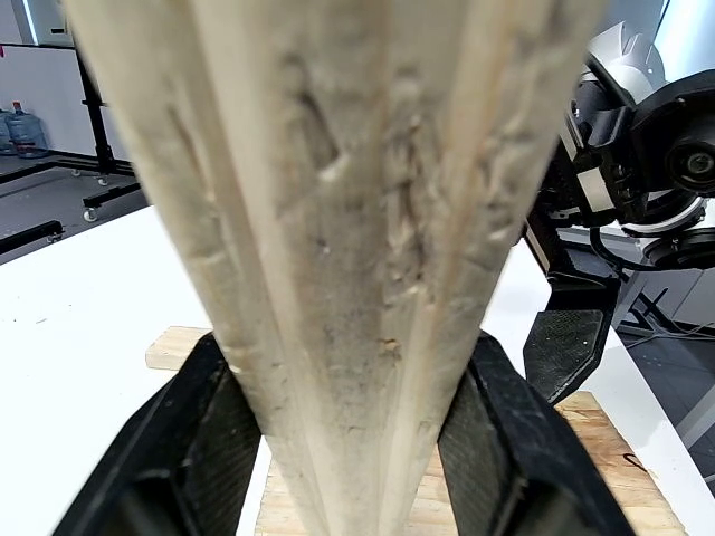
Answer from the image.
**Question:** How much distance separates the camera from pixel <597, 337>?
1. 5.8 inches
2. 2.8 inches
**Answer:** 1. 5.8 inches

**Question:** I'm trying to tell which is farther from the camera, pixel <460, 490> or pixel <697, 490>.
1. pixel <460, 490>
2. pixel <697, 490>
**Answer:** 2. pixel <697, 490>

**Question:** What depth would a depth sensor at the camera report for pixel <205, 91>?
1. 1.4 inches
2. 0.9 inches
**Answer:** 1. 1.4 inches

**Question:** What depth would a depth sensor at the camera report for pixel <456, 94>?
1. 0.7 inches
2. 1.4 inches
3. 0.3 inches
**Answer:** 2. 1.4 inches

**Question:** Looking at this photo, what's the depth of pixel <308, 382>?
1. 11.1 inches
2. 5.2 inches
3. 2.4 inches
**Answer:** 3. 2.4 inches

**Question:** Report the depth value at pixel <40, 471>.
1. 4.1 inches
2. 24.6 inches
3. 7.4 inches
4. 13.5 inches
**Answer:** 3. 7.4 inches

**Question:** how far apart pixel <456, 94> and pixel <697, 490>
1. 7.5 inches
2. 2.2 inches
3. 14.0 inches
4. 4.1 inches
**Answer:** 3. 14.0 inches

